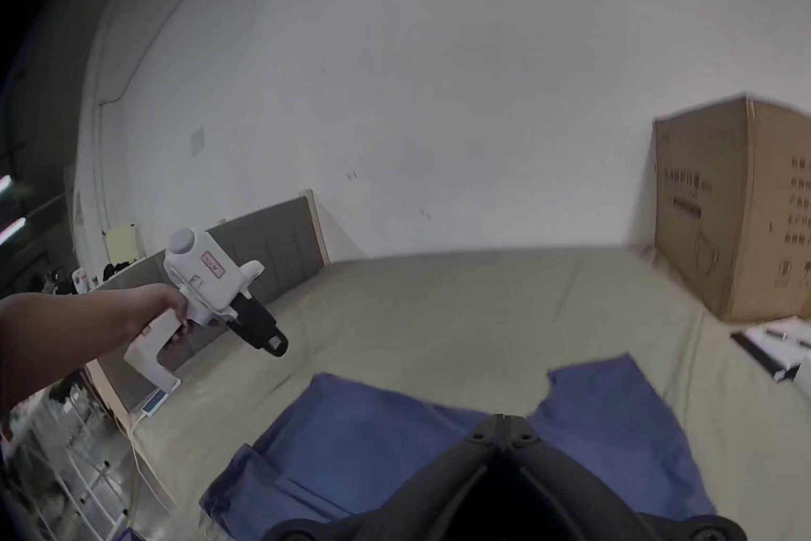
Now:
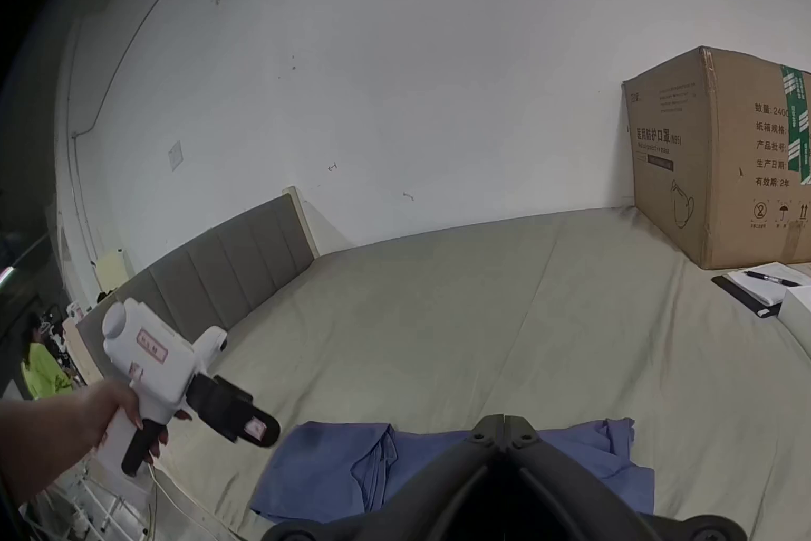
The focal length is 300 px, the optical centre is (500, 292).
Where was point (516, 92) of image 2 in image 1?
[546, 119]
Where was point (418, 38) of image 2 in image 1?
[452, 53]
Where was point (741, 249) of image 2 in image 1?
[762, 304]
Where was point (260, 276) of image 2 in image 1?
[268, 276]
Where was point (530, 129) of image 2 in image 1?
[557, 159]
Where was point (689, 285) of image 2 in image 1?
[707, 340]
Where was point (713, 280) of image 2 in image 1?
[732, 336]
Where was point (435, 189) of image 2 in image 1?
[454, 210]
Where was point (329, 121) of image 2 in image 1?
[353, 127]
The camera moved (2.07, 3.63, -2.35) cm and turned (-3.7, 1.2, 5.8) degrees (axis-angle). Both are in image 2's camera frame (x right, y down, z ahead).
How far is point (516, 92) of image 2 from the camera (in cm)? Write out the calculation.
In image 1: (546, 119)
Lens distortion: too large to triangulate
Depth ≈ 95.5 cm
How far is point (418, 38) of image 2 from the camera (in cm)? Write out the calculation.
In image 1: (452, 53)
Lens distortion: too large to triangulate
Depth ≈ 85.7 cm
